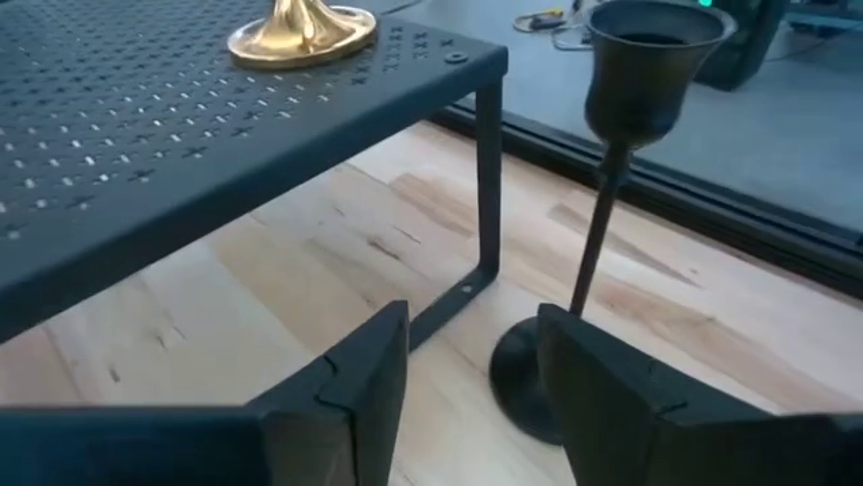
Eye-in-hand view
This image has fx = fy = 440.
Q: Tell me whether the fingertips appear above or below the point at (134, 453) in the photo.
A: Above.
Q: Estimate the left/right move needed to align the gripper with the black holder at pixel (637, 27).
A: 4.0 centimetres to the right.
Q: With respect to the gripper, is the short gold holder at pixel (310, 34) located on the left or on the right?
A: Left.
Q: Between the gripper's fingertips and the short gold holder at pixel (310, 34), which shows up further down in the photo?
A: The gripper's fingertips.
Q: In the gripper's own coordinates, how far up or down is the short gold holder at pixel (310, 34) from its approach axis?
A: 7.4 centimetres up.
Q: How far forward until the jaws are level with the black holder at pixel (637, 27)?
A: ~2.2 centimetres.
